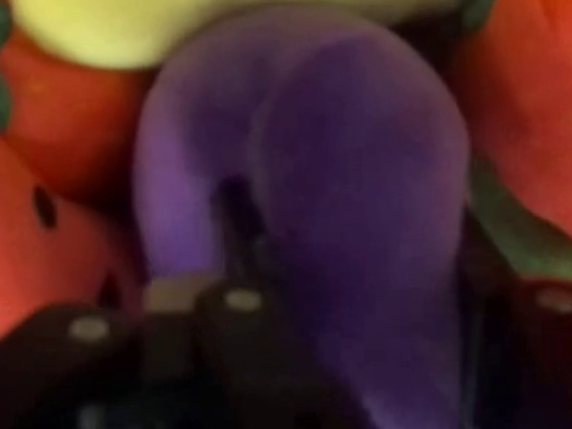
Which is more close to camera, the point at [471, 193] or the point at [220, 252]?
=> The point at [220, 252] is in front.
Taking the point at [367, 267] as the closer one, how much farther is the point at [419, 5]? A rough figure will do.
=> About 4 cm further away.
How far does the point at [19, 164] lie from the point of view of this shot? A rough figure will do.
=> About 19 cm from the camera.
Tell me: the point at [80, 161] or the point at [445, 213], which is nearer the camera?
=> The point at [445, 213] is the nearer one.
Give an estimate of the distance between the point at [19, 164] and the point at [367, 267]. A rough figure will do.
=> 7 cm or so.
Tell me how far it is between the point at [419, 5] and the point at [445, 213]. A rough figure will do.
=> About 5 cm, straight-line.
